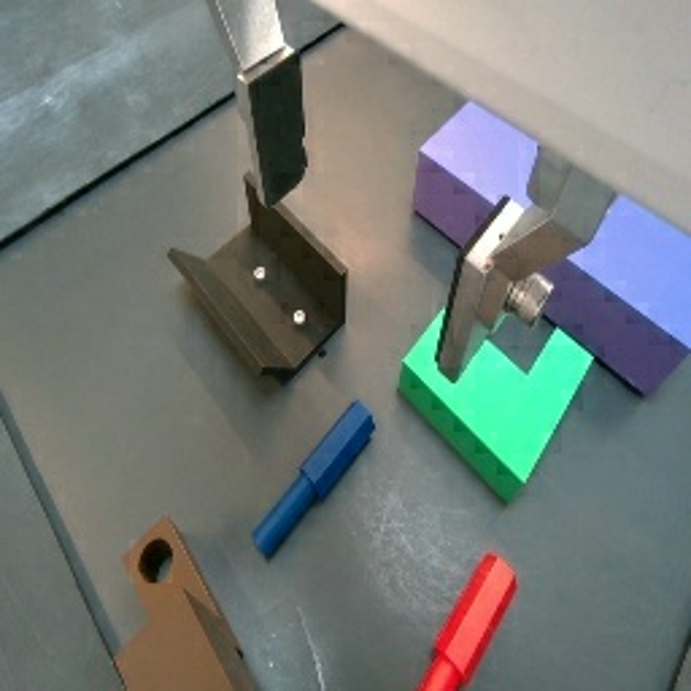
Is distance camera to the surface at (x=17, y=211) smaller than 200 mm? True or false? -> false
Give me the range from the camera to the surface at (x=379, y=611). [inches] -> The surface at (x=379, y=611) is at a depth of 10.2 in.
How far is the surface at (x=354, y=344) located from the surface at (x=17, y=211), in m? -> Going straight from the surface at (x=354, y=344) to the surface at (x=17, y=211) covers 0.329 m.
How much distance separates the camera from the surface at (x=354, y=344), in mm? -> The depth of the surface at (x=354, y=344) is 344 mm.
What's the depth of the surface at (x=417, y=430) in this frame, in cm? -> The surface at (x=417, y=430) lies at roughly 31.2 cm from the camera.
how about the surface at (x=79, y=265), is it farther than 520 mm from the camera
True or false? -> false
